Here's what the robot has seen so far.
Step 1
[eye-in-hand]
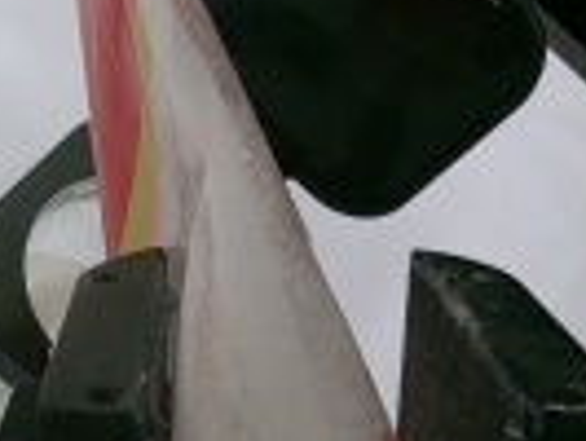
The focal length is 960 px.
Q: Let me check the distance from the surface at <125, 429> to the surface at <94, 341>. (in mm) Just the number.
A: 14
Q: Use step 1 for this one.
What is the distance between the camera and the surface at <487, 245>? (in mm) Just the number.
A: 396
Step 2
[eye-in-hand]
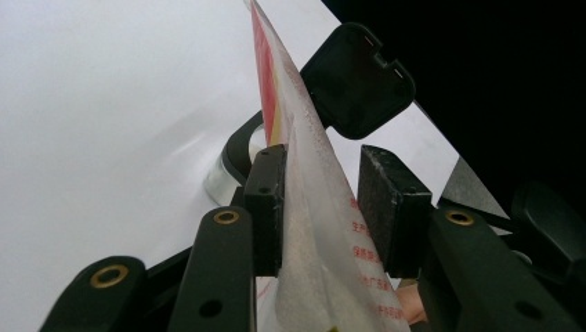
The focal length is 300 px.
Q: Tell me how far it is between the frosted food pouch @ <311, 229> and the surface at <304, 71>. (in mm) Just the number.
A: 175
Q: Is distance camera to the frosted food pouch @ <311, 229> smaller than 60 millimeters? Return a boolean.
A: false
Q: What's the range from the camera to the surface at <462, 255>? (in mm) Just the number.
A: 62
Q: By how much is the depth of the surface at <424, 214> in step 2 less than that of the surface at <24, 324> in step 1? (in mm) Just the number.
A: 124
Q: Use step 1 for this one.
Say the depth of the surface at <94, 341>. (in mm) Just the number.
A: 88
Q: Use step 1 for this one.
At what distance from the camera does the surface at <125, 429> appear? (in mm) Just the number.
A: 76
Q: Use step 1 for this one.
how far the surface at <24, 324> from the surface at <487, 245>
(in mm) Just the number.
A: 237
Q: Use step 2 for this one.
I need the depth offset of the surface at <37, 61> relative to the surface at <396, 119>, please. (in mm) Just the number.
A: -176
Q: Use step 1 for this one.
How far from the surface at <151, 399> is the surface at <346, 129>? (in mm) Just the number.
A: 157
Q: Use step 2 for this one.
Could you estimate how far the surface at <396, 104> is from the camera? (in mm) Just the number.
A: 207
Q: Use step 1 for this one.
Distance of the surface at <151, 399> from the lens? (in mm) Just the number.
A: 82
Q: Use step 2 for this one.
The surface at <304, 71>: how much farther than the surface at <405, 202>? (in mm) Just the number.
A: 155
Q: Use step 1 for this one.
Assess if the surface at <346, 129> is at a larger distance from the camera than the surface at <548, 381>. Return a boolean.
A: true
